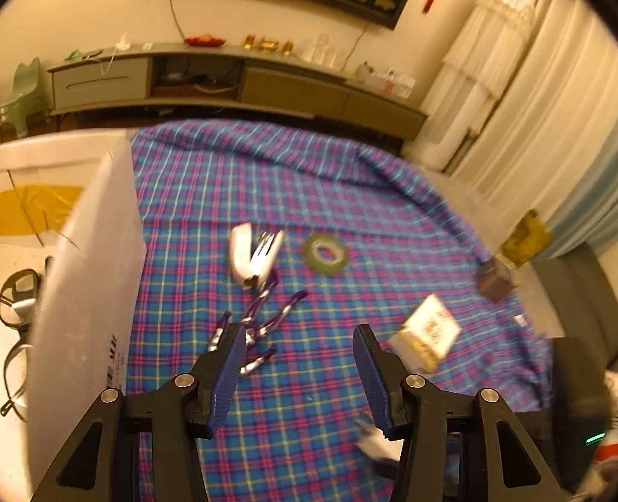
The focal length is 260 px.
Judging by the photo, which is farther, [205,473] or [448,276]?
[448,276]

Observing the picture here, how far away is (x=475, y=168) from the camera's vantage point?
162.0cm

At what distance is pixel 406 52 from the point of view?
1368mm

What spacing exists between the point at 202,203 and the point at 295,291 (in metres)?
0.140

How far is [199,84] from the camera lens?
3.664ft

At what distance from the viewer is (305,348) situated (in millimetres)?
204

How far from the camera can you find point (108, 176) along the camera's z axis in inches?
4.28

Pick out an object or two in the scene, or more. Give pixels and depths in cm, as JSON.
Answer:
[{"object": "green tape roll", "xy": [325, 254], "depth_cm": 27.4}, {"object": "dark cube", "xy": [494, 278], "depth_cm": 30.7}, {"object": "white stapler", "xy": [254, 257], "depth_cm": 22.0}, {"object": "white container", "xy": [83, 278], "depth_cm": 8.6}]

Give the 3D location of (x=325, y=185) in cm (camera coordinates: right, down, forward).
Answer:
(2.3, -9.1, 36.1)

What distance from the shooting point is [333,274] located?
26.2cm

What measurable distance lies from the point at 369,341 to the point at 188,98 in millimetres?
1422

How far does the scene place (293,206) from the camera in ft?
1.023

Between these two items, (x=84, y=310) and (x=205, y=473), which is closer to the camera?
(x=84, y=310)

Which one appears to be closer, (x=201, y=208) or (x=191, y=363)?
(x=191, y=363)

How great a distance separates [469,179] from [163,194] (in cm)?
206.1

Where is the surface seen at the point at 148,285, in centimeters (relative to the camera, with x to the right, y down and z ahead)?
(-13.4, 2.8, 19.0)

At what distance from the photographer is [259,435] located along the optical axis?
0.485 ft

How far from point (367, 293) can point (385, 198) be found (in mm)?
194
